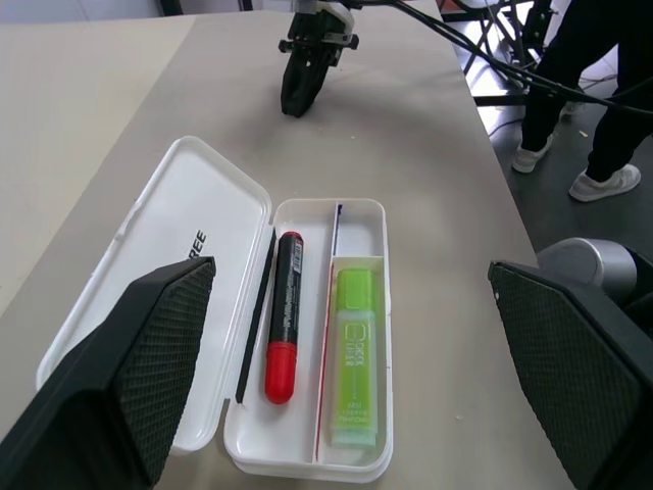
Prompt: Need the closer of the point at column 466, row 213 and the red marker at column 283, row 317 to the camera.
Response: the red marker at column 283, row 317

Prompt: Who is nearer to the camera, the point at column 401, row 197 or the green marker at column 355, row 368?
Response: the green marker at column 355, row 368

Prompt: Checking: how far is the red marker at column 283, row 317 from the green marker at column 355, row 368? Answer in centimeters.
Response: 5.3 centimeters

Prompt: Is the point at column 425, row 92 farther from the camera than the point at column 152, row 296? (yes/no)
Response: yes

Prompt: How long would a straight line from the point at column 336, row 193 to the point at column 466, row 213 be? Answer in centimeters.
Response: 10.8 centimeters

